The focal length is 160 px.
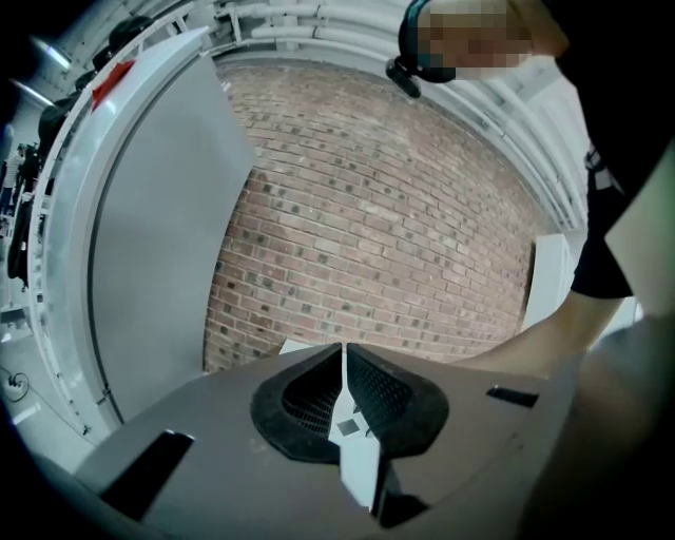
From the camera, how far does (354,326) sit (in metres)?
0.704

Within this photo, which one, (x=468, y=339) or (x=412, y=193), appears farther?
(x=468, y=339)

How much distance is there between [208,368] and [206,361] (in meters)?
0.046

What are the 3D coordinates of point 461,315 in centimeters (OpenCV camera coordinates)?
(70.8, 27.8, 78.2)

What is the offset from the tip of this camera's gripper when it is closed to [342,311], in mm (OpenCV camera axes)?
(1, 140, 585)

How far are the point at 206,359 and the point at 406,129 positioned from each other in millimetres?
1680

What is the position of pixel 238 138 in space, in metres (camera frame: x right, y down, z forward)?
(-0.347, -0.445, 0.399)

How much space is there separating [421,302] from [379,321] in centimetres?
23.9

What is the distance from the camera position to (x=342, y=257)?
0.688m

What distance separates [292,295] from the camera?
2.189 ft

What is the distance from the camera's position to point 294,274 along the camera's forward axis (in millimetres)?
666

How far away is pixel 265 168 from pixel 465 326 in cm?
139.0

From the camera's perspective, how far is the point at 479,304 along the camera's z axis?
0.799 m

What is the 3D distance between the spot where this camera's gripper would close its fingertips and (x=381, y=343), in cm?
71.4

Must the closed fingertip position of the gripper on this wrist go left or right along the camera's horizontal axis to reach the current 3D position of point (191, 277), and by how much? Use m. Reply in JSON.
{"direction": "left", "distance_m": 0.514}

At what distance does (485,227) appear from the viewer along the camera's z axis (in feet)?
2.594

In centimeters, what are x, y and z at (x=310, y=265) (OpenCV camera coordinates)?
(-12.7, -1.4, 67.3)

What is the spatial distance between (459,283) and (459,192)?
0.532 m

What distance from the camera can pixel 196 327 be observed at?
0.495 m

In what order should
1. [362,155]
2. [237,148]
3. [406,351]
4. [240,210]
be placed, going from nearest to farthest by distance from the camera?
[237,148] < [240,210] < [362,155] < [406,351]

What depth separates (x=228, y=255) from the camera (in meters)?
0.627

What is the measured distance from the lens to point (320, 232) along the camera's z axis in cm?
67.3

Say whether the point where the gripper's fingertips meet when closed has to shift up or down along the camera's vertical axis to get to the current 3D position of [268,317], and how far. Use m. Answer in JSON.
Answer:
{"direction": "down", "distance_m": 0.167}

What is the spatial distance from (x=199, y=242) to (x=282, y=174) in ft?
1.485

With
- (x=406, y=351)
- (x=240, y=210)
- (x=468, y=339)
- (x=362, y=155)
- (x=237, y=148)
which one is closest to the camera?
(x=237, y=148)

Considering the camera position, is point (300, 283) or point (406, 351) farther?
point (406, 351)

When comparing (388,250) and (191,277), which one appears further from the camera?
(388,250)
